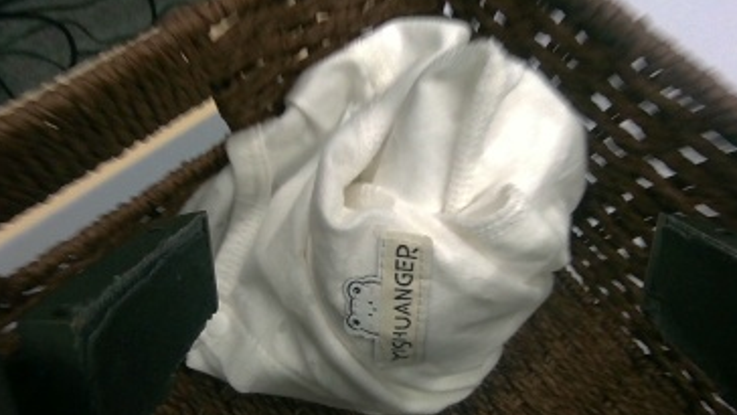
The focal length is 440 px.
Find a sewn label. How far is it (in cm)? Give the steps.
Pixel: (405, 247)
Endpoints: (381, 298), (423, 301)
Span in the image = √((423 - 381)² + (301 - 298)²) = 42 px
Real span ≈ 1.1 cm
Depth = focal length × real span / span in the image = 440 × 1.1 / 42 = 11.5 cm
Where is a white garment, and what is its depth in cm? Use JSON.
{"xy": [389, 201], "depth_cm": 10.9}
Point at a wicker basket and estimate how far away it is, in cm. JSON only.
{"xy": [590, 381], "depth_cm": 17.9}
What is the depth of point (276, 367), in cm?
13.8
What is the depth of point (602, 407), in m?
0.175
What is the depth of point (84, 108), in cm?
10.3
